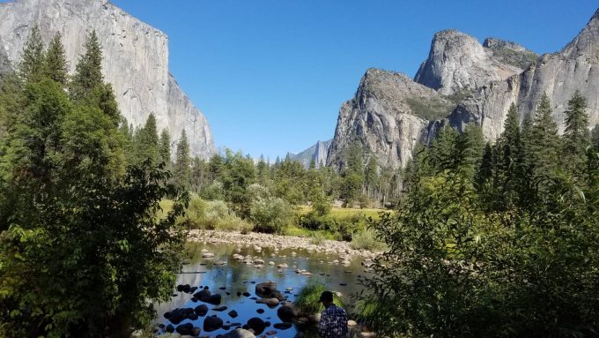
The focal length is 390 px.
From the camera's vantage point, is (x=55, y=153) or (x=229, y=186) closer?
(x=55, y=153)

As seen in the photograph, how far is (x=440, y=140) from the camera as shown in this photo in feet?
215

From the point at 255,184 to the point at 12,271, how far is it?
45.1 metres

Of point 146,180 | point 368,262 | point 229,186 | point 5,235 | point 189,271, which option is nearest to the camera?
point 5,235

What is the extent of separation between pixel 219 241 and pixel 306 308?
23436mm

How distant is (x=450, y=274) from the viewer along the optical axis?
5871mm

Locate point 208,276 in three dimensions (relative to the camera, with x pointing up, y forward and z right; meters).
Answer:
(-6.66, 24.42, -5.65)

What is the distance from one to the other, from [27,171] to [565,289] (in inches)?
404

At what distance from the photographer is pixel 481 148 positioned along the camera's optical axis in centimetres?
7681

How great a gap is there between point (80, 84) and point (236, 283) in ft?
136

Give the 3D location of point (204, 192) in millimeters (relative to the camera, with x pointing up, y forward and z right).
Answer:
(-3883, 64312, -15460)

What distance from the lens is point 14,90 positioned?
4909 cm

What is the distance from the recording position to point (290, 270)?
27.7m

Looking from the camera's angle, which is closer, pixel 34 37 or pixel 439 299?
pixel 439 299

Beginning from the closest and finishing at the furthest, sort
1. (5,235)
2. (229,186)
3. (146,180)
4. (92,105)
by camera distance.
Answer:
(5,235) < (146,180) < (92,105) < (229,186)

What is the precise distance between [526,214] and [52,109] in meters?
41.7

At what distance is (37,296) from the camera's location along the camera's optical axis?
6586 mm

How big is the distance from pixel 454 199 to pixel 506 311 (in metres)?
2.01

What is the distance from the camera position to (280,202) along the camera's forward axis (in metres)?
48.5

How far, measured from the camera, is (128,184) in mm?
8477

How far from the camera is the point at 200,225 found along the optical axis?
46594 millimetres

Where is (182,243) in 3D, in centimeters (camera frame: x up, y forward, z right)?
(-171, 909, -269)
